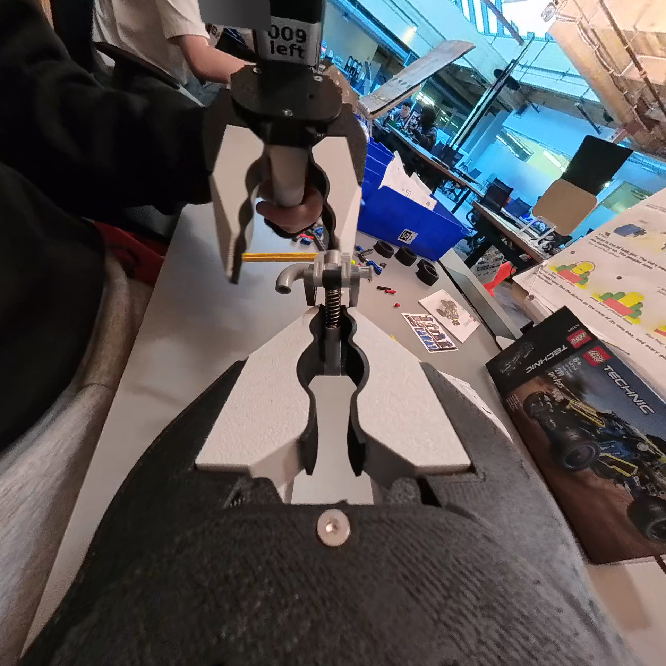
Next: the spot at pixel x=403, y=154 or the spot at pixel x=644, y=129, which is closer to the camera?
The spot at pixel x=403, y=154.
The spot at pixel x=273, y=176 and the spot at pixel x=609, y=213: which one is nearer to the camera?
The spot at pixel x=273, y=176.
Straight-line distance, the spot at pixel x=403, y=154 to the spot at pixel x=181, y=499?
About 13.2 feet.
Distance between the spot at pixel x=609, y=213 and the spot at pixel x=611, y=51 please
About 8.0 feet.
depth from camera for the spot at pixel x=611, y=51
About 14.5 feet.
Range to the spot at pixel x=181, y=499?
About 0.2 feet.
Is the spot at pixel x=466, y=447 less than 0.4 feet from the camera?
Yes.
Please determine how far apart the spot at pixel x=644, y=129 and the spot at pixel x=466, y=447 are.
About 27.0 feet.
